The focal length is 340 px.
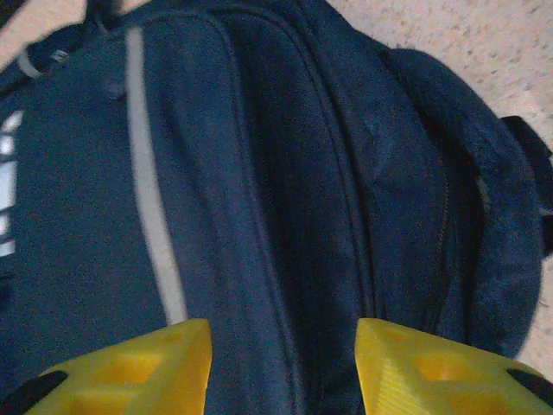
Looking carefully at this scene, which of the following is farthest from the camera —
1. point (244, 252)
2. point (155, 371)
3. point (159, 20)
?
point (159, 20)

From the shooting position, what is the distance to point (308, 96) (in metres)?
0.147

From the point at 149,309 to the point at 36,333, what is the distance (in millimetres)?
78

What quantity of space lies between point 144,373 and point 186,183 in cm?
8.8

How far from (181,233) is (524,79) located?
0.618 ft

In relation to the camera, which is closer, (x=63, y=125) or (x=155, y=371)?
(x=155, y=371)

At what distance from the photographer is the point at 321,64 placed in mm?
149

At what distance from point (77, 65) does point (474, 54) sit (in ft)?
0.732

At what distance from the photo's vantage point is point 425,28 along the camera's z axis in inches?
7.64

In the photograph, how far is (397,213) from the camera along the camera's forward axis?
13.6cm

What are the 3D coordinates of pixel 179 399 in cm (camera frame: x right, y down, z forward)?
(-2.0, 3.9, 6.9)

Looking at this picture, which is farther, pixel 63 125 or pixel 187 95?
pixel 63 125

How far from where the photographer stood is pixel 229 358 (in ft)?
0.442

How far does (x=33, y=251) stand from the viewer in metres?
0.187

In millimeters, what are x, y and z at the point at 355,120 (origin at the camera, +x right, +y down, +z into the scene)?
(33, -38, 141)

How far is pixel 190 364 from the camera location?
76 millimetres

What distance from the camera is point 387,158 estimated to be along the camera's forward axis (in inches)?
5.38
